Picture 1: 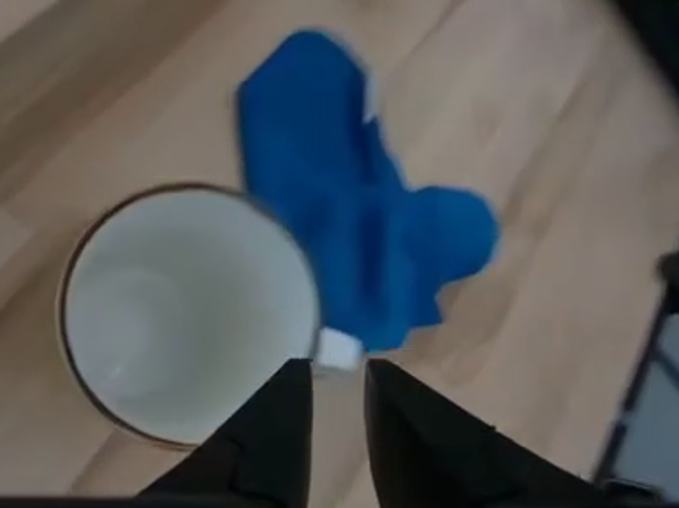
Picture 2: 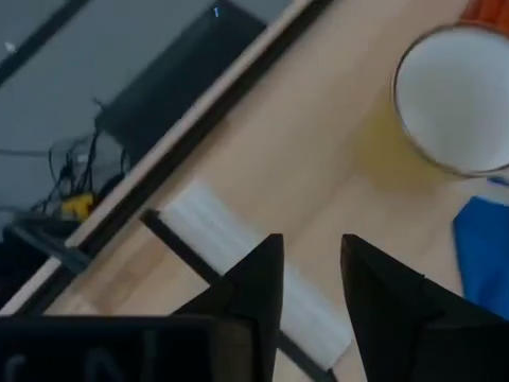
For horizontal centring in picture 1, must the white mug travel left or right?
right
